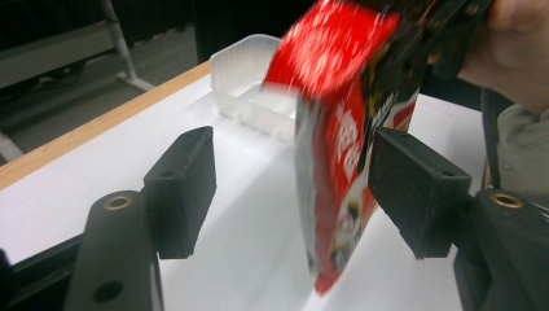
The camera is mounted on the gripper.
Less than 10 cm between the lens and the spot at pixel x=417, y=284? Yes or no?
no
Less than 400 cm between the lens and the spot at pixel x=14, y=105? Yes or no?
yes
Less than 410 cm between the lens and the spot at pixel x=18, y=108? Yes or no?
yes
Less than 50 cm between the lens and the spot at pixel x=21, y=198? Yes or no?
yes
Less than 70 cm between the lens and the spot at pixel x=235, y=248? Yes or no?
yes
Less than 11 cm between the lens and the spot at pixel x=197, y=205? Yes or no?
yes
